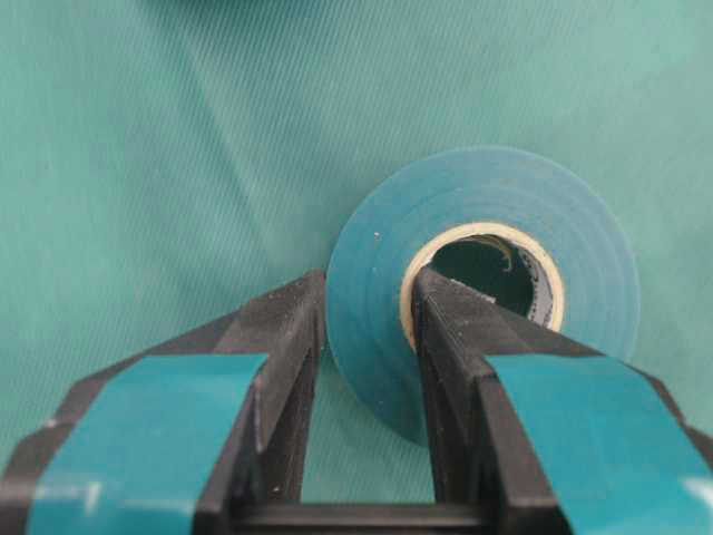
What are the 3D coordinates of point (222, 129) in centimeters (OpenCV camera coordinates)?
(-3.3, -3.6, 19.0)

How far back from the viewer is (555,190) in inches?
6.14

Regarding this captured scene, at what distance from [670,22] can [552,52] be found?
0.032 meters

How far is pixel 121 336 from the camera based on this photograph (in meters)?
0.190

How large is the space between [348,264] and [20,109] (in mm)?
104

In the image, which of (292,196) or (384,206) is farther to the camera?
(292,196)

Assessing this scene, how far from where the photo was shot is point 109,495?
0.229ft

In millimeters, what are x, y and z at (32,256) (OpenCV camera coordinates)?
(-85, -2, 192)

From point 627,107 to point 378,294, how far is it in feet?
0.282

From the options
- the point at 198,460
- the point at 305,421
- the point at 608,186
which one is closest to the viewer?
the point at 198,460

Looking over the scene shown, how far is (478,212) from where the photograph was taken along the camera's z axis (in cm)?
15.7

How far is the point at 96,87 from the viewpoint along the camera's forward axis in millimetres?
191

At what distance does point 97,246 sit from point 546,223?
116mm

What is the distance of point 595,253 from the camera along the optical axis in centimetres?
15.5

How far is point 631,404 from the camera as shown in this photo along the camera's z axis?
85mm

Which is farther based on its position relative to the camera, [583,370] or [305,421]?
[305,421]

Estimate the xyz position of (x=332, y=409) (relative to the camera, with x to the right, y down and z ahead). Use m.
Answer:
(-0.003, 0.039, 0.187)

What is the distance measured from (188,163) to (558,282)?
0.100 metres

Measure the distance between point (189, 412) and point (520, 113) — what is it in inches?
5.22

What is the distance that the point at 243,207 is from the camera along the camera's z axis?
0.621ft

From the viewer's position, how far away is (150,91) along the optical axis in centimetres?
19.1

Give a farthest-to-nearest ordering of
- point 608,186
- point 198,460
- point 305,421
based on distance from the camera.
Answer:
point 608,186 > point 305,421 > point 198,460

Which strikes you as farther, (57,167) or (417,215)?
(57,167)
